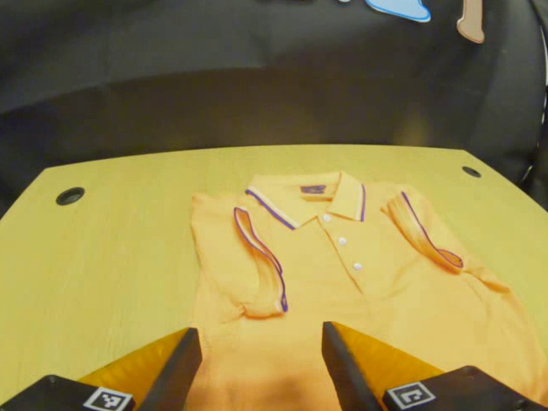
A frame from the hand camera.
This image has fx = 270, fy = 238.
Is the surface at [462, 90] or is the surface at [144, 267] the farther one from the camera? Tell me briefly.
The surface at [462, 90] is deeper.
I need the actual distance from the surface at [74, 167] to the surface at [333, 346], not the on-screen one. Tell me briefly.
61.0 centimeters or so.
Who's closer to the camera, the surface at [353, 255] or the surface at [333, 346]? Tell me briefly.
The surface at [333, 346] is closer.
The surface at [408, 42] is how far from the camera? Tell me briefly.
The camera is 44.2 centimeters from the surface at [408, 42].
